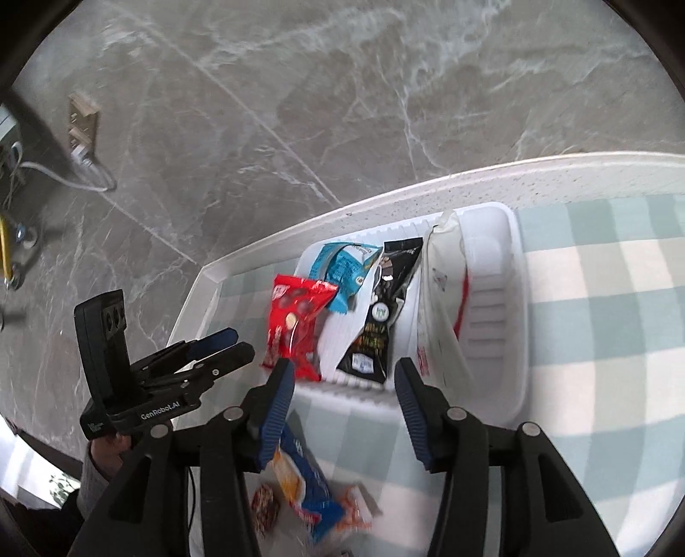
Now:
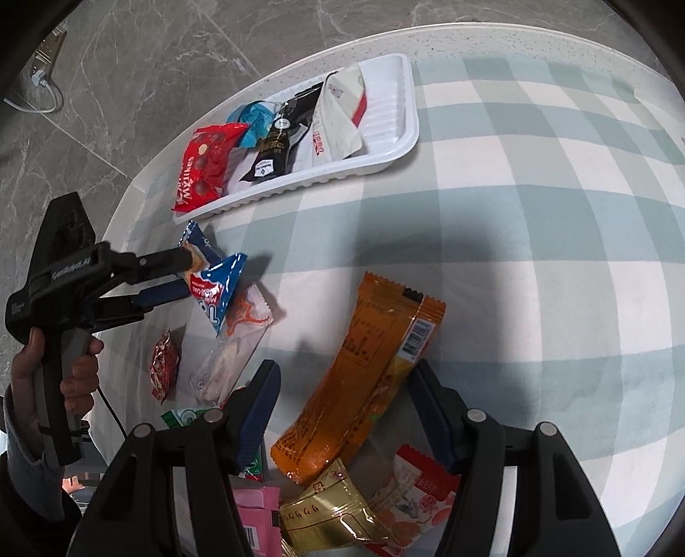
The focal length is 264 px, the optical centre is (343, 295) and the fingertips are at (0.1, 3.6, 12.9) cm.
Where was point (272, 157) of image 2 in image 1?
[372, 357]
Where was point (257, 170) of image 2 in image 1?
[355, 363]
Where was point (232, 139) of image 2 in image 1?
[321, 306]
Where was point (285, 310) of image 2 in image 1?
[383, 511]
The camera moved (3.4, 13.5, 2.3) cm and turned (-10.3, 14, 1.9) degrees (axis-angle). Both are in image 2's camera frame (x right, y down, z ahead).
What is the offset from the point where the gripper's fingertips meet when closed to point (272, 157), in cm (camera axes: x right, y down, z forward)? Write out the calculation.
Match in image 1: (372, 357)
Lens distortion: too large to triangulate
Depth by eye ≈ 20.3 cm
Right of the camera ≈ -6.3 cm
Down from the camera ≈ -12.2 cm
Offset = (right, down, depth) - fingertips = (-6.3, -12.2, 20.3) - (0.1, 3.6, 12.9) = (-6.4, -15.8, 7.4) cm
Between the fingers? no
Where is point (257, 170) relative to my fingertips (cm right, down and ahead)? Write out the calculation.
Match in image 1: (355, 363)
Lens distortion: too large to triangulate
Depth by eye ≈ 21.3 cm
Right of the camera ≈ -7.9 cm
Down from the camera ≈ -11.5 cm
Offset = (right, down, depth) - fingertips = (-7.9, -11.5, 21.3) - (0.1, 3.6, 12.9) = (-8.0, -15.1, 8.4) cm
Between the fingers? no
